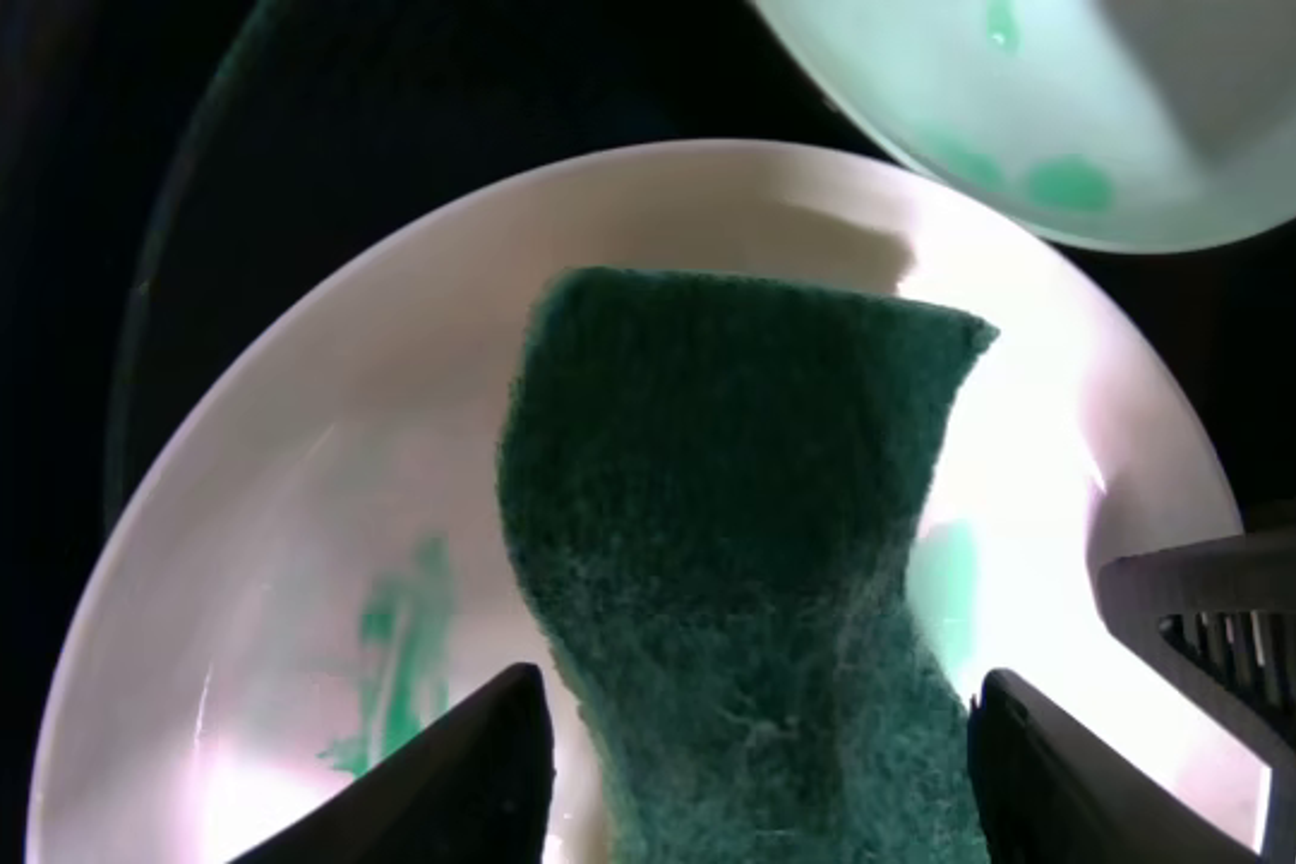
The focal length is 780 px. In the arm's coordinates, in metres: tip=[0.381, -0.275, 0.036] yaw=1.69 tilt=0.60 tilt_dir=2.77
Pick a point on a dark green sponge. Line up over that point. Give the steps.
Dark green sponge: pixel (733, 553)
Spot straight below the gripper: (749, 704)
Error right in the image: about -0.002 m
Error up in the image: about 0.018 m
Image right, in the arm's axes = (cos(yaw), sin(yaw)) = (cos(1.69), sin(1.69)) = (-0.119, 0.993)
Image up, in the arm's axes = (-sin(yaw), cos(yaw)) = (-0.993, -0.119)
Move = error right * image right + error up * image up = -0.002 * (-0.119, 0.993) + 0.018 * (-0.993, -0.119) = (-0.018, -0.004) m
Goal = tip + move = (0.381, -0.275) + (-0.018, -0.004) = (0.363, -0.279) m
Distance to move = sqrt((-0.018)^2 + (-0.004)^2) = 0.018 m
Lined up before the move (within 0.02 m)? 0.018 < 0.02, so yes
